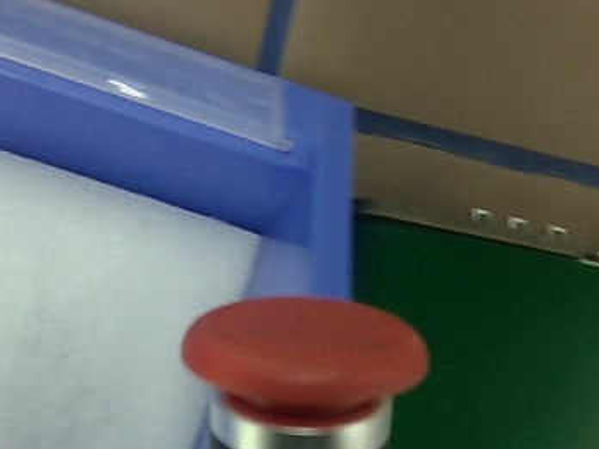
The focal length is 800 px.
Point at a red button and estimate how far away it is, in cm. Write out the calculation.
Location: (317, 358)
Edge pixels: (183, 358), (427, 358)
Apparent size = 427 − 183 = 244 px
True size ≈ 3.9 cm
Distance from the camera = focal length × true size / apparent size = 800 × 3.9 / 244 = 12.8 cm
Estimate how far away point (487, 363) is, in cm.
27.0
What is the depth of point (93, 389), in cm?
27.9
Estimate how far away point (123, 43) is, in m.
0.26
